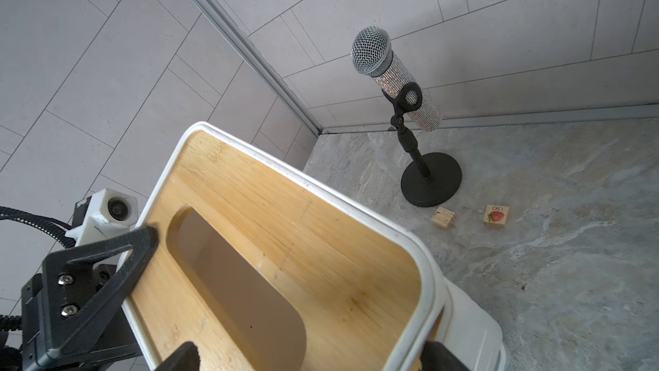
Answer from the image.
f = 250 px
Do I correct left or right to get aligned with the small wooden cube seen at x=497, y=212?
Right.
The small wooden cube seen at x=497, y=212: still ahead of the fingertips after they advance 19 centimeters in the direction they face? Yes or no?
Yes.
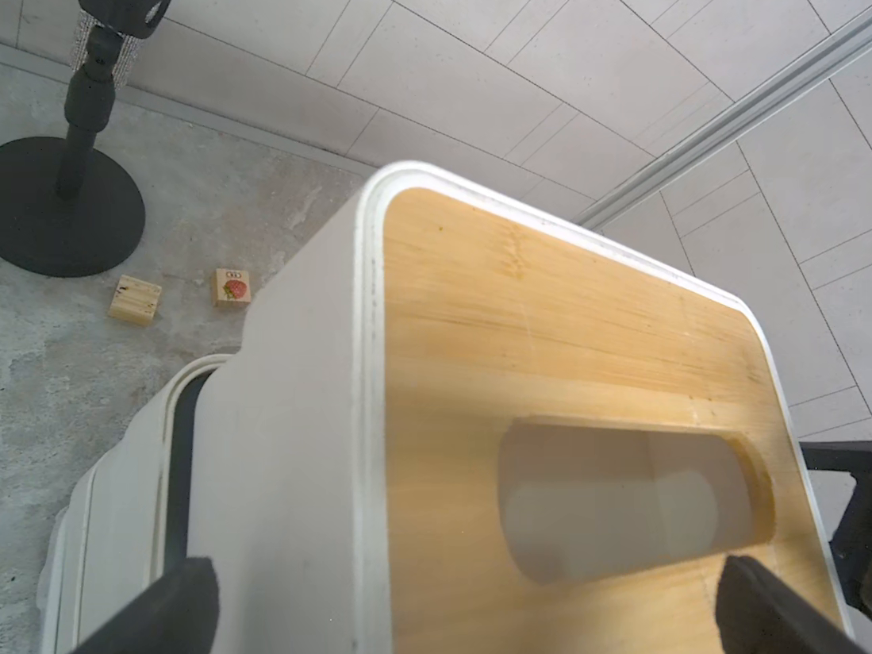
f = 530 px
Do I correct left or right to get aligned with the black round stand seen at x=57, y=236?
Left.
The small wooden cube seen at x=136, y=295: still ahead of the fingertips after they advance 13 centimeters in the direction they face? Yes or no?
Yes.
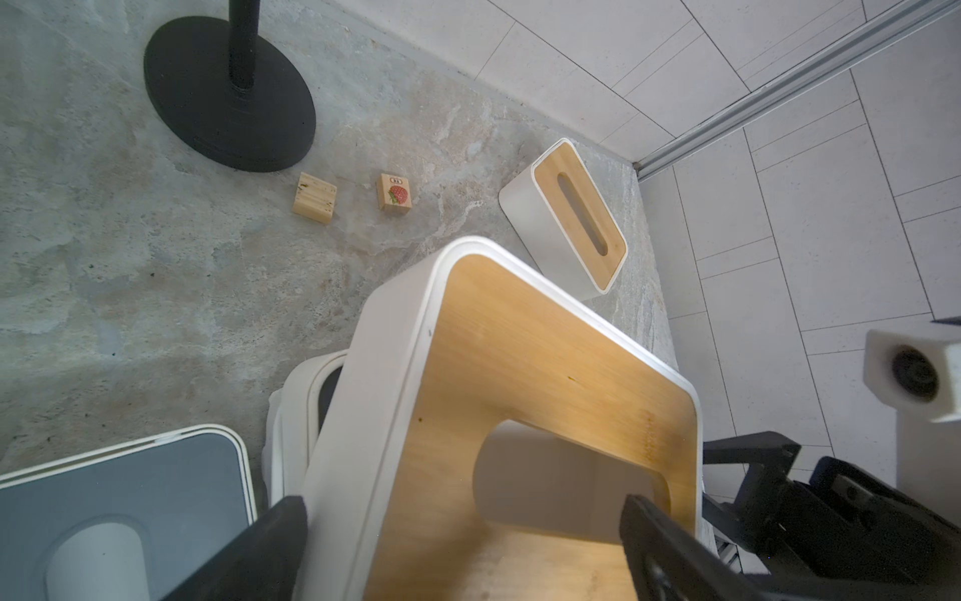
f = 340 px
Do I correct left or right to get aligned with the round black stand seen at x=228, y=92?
Left.
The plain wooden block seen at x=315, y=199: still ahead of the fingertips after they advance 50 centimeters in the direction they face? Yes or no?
No.
